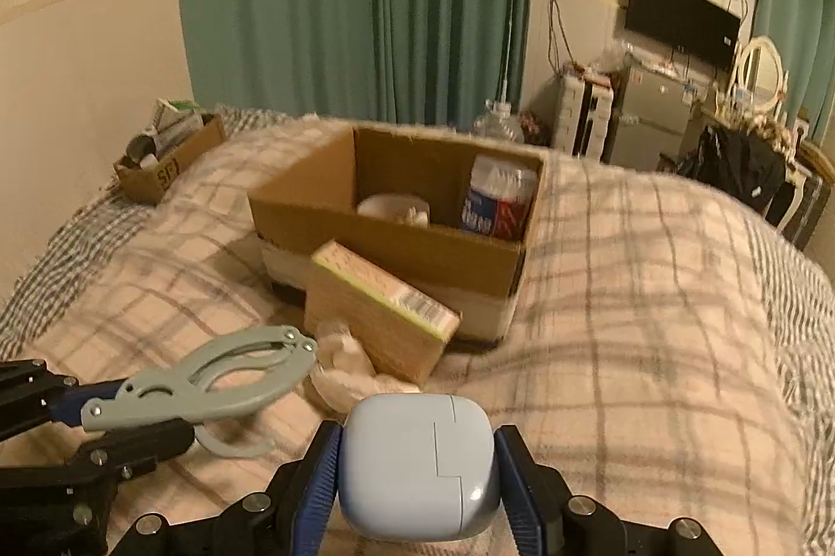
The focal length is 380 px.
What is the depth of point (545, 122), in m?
1.895
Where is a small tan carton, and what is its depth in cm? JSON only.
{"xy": [380, 315], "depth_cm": 23.8}
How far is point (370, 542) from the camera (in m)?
0.138
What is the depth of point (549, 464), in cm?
15.6
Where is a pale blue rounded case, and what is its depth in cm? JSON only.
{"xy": [416, 465], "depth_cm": 9.6}
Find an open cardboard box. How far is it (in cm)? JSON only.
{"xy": [395, 242], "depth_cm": 24.7}
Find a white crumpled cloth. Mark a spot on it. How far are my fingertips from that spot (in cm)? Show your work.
Where the fingertips would meet: pixel (421, 437), depth ≈ 12.9 cm
White crumpled cloth: pixel (343, 373), depth ≈ 25.5 cm
Ahead = object depth - fingertip depth = 25.5 - 12.9 = 12.6 cm
Right of the fingertips ≈ -5.3 cm
Down from the fingertips ≈ -0.9 cm
Straight-line distance = √(ahead² + right² + down²) = √(12.6² + (-5.3)² + (-0.9)²) = 13.7 cm
